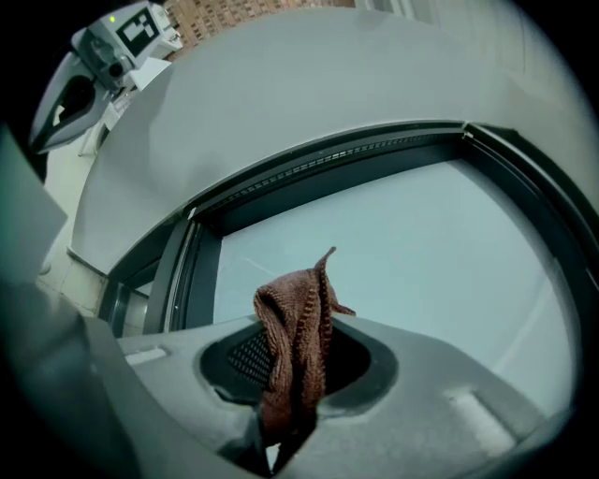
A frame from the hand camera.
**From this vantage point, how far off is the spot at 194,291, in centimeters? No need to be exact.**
Roughly 19 cm.

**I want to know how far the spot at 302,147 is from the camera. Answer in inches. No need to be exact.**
Roughly 11 in.

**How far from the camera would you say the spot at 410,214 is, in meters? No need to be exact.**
Roughly 0.21 m.

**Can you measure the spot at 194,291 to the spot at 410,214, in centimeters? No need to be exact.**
Roughly 39 cm.

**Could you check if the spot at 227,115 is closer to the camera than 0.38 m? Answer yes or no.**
Yes.

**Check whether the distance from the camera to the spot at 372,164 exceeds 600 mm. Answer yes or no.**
No.

